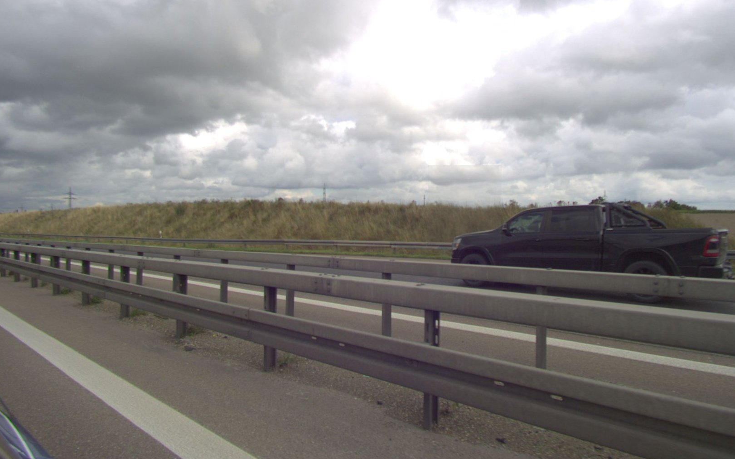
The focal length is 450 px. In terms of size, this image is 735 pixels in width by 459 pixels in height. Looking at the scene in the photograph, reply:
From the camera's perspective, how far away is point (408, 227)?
39.1m

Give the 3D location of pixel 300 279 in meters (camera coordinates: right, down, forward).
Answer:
(-1.98, 1.41, 13.36)

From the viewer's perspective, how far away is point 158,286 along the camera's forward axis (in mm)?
11792

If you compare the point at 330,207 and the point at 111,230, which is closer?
the point at 330,207

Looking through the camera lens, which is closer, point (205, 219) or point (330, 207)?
point (330, 207)

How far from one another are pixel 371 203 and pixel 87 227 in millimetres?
61409

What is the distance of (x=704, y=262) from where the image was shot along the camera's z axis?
7790mm

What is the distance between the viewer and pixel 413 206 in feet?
137

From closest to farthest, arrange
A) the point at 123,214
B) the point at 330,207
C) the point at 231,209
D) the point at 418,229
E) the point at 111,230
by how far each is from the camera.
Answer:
1. the point at 418,229
2. the point at 330,207
3. the point at 231,209
4. the point at 111,230
5. the point at 123,214

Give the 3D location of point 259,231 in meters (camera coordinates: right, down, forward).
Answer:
(-11.50, 0.13, 48.68)

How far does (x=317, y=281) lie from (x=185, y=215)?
186 feet

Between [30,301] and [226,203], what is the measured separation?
5418 centimetres

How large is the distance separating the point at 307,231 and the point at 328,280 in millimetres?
32450

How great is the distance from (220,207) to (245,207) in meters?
6.87

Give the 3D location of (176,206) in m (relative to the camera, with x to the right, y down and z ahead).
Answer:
(-28.96, -3.44, 69.00)

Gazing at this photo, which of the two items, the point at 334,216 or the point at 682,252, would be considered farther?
the point at 334,216

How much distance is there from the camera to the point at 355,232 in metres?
40.9

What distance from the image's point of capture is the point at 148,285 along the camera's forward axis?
11815mm

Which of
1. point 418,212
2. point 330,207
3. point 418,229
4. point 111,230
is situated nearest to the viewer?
point 418,229

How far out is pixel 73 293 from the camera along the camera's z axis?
10336 mm

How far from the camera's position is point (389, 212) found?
139ft

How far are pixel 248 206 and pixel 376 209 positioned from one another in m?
19.7

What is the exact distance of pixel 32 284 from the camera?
1145cm
